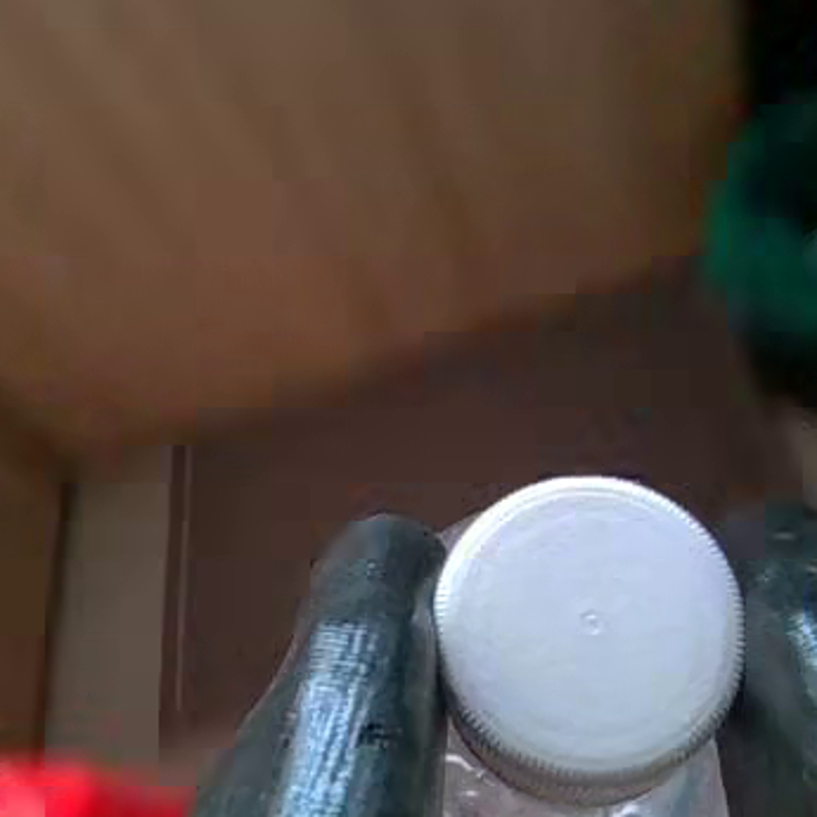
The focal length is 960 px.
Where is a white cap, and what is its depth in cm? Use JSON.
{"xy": [586, 597], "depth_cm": 8.3}
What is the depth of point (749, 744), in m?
0.080
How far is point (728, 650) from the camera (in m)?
0.081
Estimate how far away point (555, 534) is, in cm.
8.6
